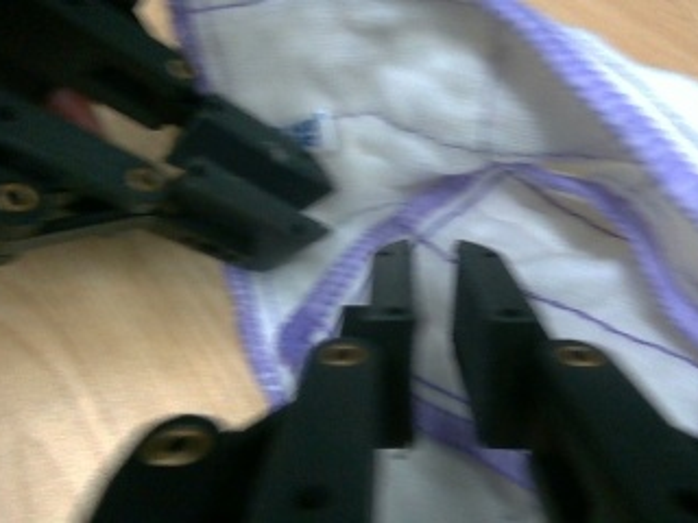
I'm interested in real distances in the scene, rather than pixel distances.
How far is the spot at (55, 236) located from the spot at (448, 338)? 3.3 inches.
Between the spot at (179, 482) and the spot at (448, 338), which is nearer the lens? The spot at (179, 482).
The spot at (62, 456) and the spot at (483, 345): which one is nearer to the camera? The spot at (483, 345).
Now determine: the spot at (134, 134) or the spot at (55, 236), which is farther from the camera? The spot at (134, 134).
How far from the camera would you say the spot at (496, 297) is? 3.1 inches.
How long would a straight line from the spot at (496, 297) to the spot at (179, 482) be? 2.1 inches.
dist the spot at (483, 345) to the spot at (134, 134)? 5.5 inches.
